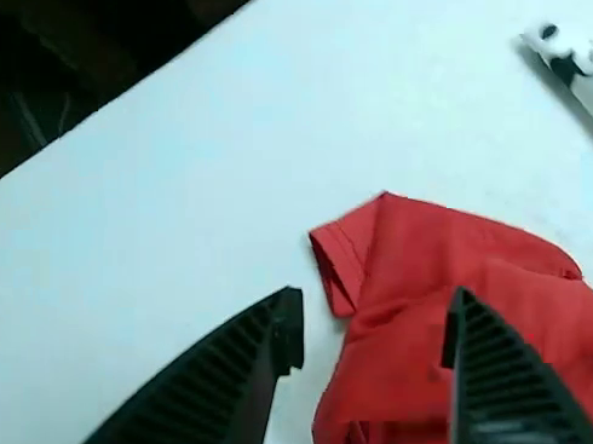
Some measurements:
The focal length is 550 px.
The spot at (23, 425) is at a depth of 38 cm.
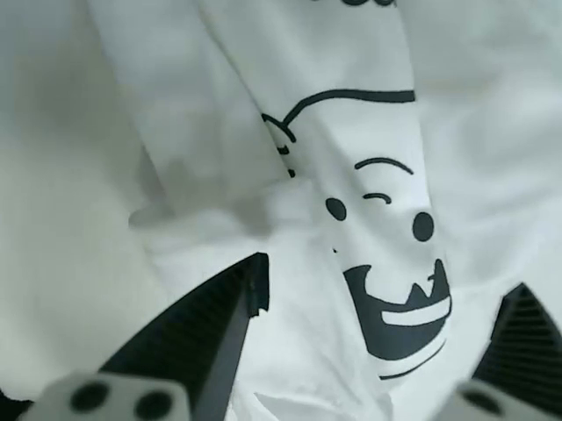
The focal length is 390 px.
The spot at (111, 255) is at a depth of 19 cm.
